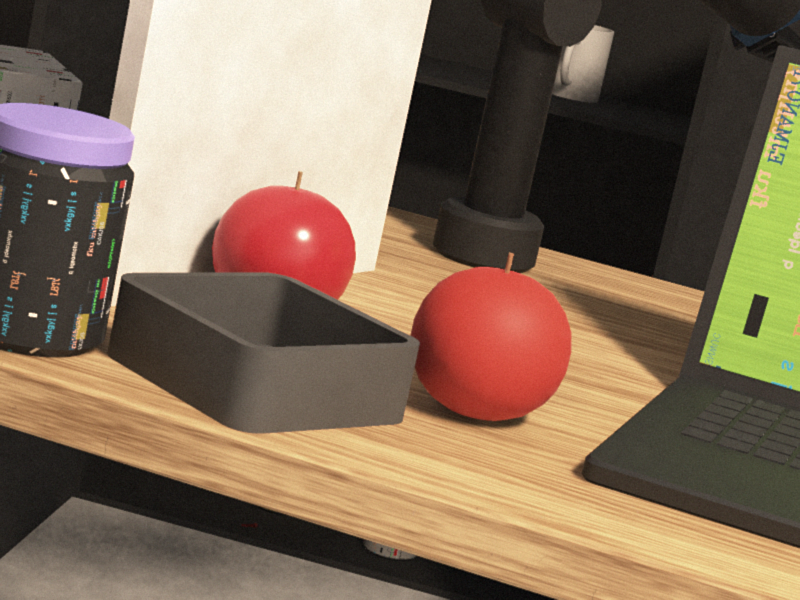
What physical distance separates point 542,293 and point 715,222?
1206 mm

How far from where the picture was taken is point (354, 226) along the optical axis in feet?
4.34

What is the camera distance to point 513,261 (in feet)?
4.67

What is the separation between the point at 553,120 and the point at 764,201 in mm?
1575

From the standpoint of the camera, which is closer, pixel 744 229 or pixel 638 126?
pixel 744 229

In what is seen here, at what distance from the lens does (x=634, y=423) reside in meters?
1.09

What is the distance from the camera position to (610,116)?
2.60 meters

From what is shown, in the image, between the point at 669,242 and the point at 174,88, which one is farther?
the point at 669,242

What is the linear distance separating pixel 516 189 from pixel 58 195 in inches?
19.00

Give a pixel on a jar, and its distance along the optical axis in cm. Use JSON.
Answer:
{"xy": [60, 226], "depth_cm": 101.1}

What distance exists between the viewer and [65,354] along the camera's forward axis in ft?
3.40

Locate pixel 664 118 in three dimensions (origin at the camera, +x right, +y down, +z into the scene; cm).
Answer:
(33.1, -22.7, 268.0)

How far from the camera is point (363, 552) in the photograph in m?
2.80

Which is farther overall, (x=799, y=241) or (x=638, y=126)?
(x=638, y=126)

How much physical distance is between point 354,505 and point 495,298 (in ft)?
0.47

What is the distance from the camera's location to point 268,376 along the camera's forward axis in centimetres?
98.1

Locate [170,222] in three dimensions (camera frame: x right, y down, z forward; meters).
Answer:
(-0.125, -0.042, 1.168)

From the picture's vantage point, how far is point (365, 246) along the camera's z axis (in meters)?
1.34
